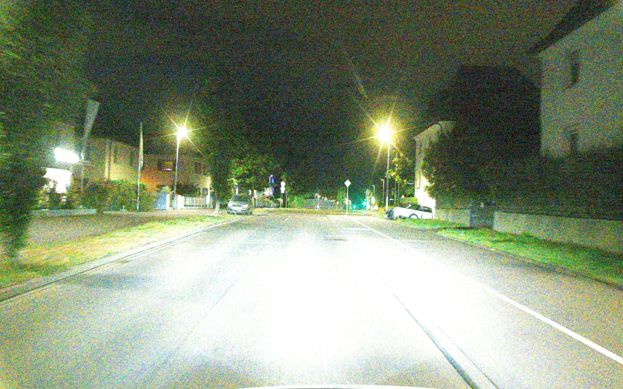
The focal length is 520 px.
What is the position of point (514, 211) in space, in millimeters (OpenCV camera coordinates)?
(7760, 752, 20589)

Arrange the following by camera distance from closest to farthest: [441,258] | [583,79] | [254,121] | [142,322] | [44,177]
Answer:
[142,322] < [44,177] < [441,258] < [583,79] < [254,121]

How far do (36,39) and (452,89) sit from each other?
1508 inches

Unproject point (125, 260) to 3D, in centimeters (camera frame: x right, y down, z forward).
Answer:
(-432, 148, 1182)

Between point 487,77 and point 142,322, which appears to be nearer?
point 142,322

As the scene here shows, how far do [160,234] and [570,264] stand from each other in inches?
450

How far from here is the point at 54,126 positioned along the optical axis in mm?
9327

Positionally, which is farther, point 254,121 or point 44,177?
point 254,121

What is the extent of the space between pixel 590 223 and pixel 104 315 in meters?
13.3

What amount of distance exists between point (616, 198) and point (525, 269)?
13.4 ft

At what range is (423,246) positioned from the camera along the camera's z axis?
16.8m

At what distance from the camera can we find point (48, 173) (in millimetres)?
9237

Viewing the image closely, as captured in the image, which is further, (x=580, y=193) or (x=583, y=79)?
(x=583, y=79)

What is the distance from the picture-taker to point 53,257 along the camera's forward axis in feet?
34.1

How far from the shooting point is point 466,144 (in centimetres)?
2725

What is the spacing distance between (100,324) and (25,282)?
2797 millimetres

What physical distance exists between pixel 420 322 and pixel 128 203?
1325 inches

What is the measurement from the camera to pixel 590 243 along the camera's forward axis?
14.7 metres

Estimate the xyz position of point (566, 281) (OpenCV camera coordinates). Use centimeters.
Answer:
(472, 163, 991)

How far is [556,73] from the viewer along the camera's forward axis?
837 inches

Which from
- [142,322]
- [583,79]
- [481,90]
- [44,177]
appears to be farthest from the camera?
[481,90]

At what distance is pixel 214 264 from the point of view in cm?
1158

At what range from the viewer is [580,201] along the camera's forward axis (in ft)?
50.5
